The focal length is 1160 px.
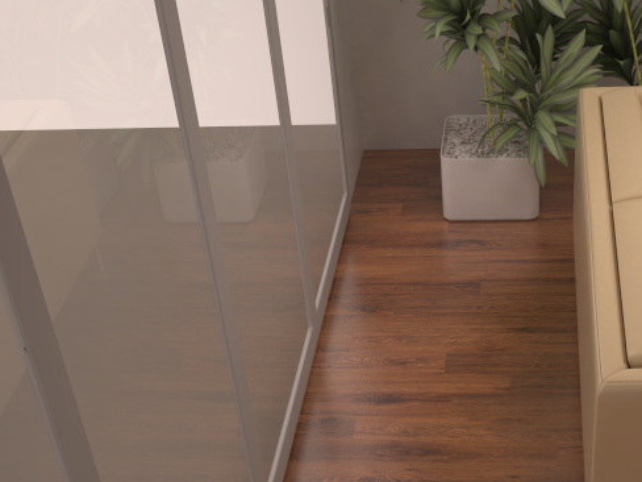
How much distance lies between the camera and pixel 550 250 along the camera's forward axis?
490 cm

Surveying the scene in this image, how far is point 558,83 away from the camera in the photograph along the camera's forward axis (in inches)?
187

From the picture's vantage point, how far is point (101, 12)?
2345mm

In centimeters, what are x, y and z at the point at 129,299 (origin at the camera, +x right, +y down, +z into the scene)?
(-40, 12, 244)

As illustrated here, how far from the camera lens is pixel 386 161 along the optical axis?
5.73 meters

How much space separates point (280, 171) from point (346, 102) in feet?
4.92

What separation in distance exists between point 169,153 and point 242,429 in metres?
0.97

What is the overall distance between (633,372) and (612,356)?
3.2 inches

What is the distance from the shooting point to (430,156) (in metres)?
5.73

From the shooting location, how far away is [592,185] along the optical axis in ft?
12.2

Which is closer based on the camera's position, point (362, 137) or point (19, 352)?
point (19, 352)

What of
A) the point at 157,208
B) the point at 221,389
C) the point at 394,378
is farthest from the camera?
the point at 394,378

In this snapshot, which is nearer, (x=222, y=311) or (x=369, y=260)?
(x=222, y=311)

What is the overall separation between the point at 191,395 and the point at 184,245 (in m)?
0.37

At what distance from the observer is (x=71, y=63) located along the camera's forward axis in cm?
219

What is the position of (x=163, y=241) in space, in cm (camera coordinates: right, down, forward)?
(-35, 0, 268)

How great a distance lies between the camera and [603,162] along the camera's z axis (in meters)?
3.85

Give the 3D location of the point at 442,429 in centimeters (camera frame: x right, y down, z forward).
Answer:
(42, 66, 399)

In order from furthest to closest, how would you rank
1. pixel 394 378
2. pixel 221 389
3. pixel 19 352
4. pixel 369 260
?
pixel 369 260 > pixel 394 378 > pixel 221 389 > pixel 19 352

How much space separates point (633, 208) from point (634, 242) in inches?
7.7

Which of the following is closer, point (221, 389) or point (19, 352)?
point (19, 352)

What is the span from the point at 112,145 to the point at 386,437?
1.94 meters

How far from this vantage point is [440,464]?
12.6 feet
